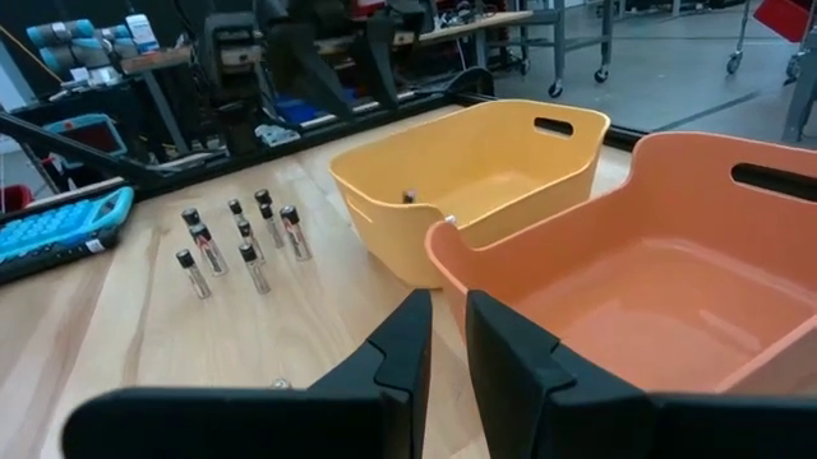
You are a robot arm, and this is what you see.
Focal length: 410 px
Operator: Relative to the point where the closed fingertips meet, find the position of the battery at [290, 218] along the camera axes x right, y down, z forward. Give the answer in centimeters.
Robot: -11.2, -2.9, 23.9
